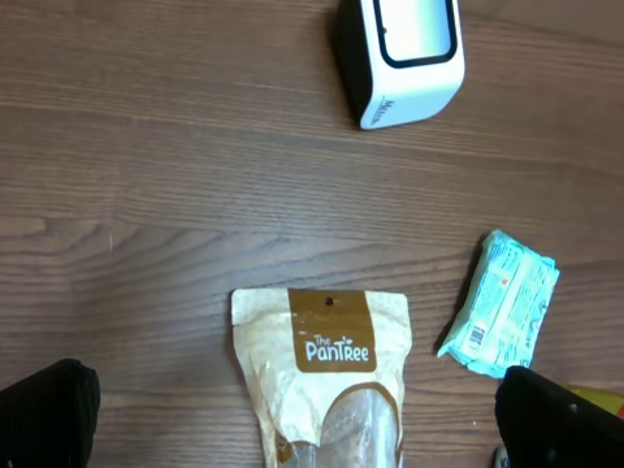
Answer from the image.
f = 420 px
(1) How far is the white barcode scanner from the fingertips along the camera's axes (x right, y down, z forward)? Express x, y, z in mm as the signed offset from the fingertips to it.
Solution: [83, -188, 236]
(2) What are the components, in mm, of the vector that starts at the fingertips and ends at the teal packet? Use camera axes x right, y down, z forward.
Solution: [171, 53, 264]
